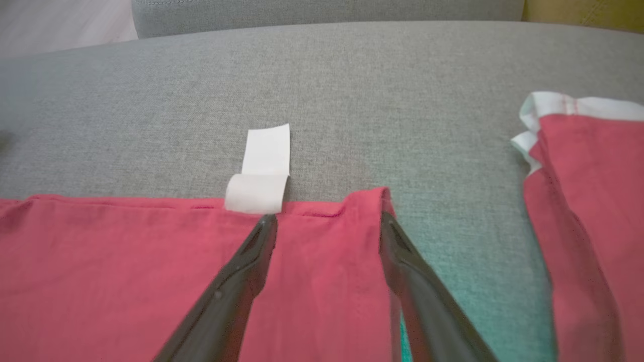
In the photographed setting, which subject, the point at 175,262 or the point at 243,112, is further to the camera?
the point at 243,112

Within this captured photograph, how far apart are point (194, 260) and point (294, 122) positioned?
92 millimetres

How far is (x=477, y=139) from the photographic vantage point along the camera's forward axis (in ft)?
0.435

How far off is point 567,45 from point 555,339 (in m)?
0.207

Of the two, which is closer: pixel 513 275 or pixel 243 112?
pixel 513 275

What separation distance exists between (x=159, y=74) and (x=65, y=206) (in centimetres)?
11.4

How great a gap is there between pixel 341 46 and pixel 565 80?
5.85 inches

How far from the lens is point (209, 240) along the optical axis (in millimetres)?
118

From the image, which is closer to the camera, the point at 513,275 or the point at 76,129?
the point at 513,275

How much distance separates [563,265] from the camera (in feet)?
0.302

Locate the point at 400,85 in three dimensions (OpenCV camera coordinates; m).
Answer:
(0.049, -0.073, 0.156)

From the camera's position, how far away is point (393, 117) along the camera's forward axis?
0.472ft

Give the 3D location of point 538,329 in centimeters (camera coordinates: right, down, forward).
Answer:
(8.7, 5.2, 9.6)

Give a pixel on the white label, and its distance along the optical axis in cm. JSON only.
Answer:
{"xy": [261, 171], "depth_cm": 13.4}

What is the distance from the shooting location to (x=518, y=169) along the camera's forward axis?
12.3cm

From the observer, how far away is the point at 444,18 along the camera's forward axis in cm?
28.6

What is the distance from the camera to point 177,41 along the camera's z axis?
0.209 metres

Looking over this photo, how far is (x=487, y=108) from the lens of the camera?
142 millimetres
